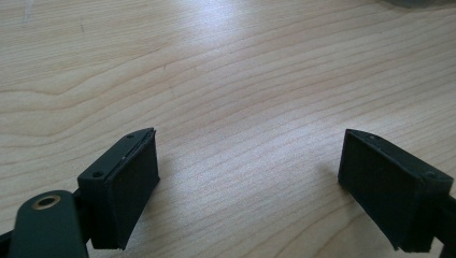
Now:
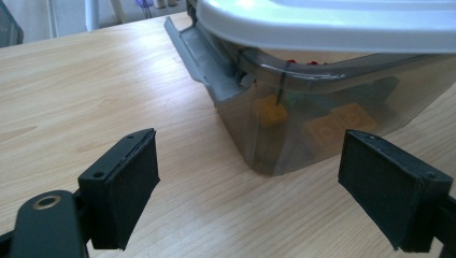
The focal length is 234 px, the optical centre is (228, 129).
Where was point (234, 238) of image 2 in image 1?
[361, 65]
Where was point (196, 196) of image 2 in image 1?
[305, 20]
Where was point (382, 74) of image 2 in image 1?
out of view
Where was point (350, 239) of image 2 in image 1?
out of view
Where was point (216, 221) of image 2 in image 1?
[335, 47]
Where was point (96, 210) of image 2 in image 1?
on the gripper
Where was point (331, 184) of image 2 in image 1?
out of view
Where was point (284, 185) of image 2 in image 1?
[426, 23]
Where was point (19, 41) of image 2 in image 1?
out of view
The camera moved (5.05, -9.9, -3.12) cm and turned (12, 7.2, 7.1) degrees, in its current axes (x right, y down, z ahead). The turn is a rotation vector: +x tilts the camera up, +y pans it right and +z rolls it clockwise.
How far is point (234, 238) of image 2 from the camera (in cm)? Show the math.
In image 1: (361, 65)
Lens distortion: small
Without the rotation = (361, 65) rotated by (-12, -7.2, -7.1) degrees = (315, 105)
Disparity in y = 105 - 238 = -133 px
Pixels from centre = 105 - 129 = -24 px
Depth = (focal length × move down - pixels from centre × move ahead) / disparity = (234 × (-9.9) - (-24) × (-3.12)) / (-133) = (-2316.6 - 74.88) / (-133) = -2391.48 / (-133) = 18.0 cm
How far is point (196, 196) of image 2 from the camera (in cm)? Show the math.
In image 1: (305, 20)
Lens distortion: small
Without the rotation = (305, 20) rotated by (-12, -7.2, -7.1) degrees = (260, 71)
Disparity in y = 71 - 196 = -125 px
Pixels from centre = 71 - 129 = -58 px
Depth = (focal length × move down - pixels from centre × move ahead) / disparity = (234 × (-9.9) - (-58) × (-3.12)) / (-125) = (-2316.6 - 180.96) / (-125) = -2497.56 / (-125) = 20.0 cm
